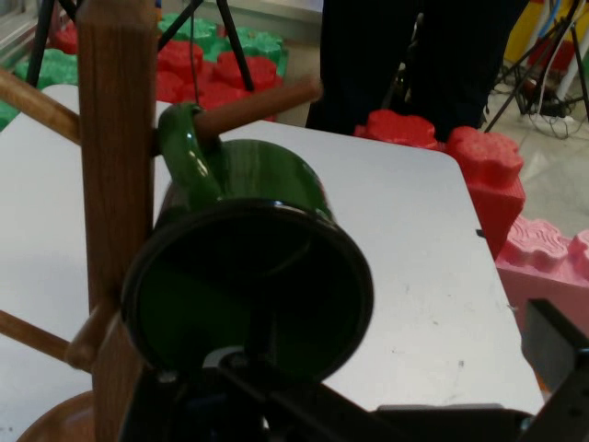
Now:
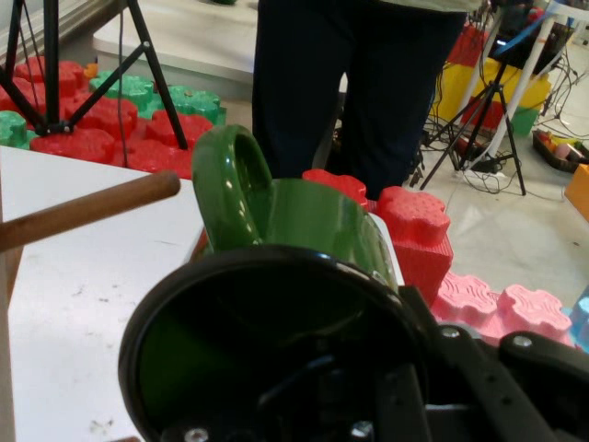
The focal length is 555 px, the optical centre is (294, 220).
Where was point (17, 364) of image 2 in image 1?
hidden
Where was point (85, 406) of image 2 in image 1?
hidden
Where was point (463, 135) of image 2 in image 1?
[530, 77]
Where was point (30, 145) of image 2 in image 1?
hidden
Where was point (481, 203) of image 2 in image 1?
[548, 148]
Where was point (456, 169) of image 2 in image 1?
[523, 113]
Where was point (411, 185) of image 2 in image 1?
[477, 129]
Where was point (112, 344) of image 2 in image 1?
hidden
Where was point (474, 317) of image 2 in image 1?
[544, 262]
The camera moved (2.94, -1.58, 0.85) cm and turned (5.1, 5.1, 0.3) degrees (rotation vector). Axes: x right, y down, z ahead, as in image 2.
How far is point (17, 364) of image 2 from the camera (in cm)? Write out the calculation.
Match in image 1: hidden, so can't triangulate
Depth ≈ 48.3 cm
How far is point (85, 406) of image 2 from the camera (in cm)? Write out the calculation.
Match in image 1: hidden, so can't triangulate
Depth ≈ 46.0 cm
